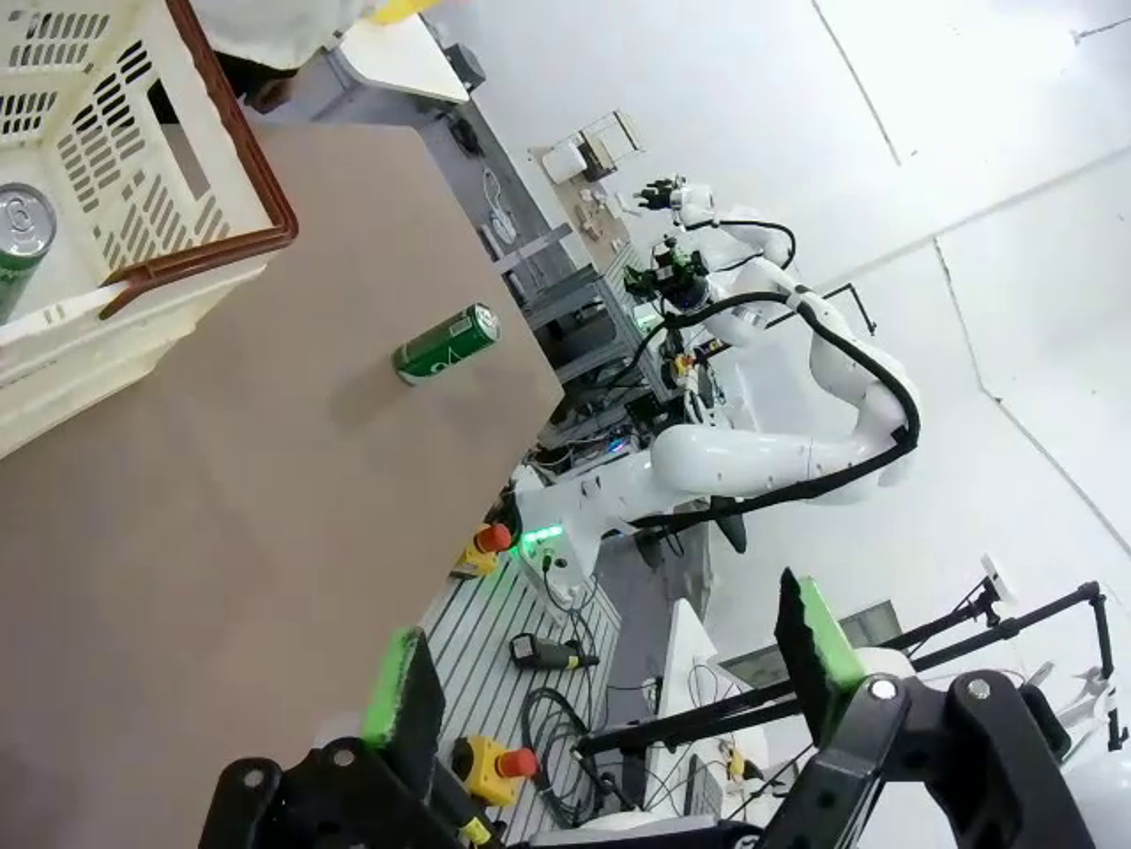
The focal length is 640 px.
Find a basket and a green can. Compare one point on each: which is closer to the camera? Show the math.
Basket: pixel (159, 204), depth ≈ 37.4 cm
Green can: pixel (469, 331), depth ≈ 73.1 cm
Compare the depths: 37.4 < 73.1
Closer to the camera: basket
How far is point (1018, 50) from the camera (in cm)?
316.9
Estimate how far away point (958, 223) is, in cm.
390.3
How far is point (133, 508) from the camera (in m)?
0.394
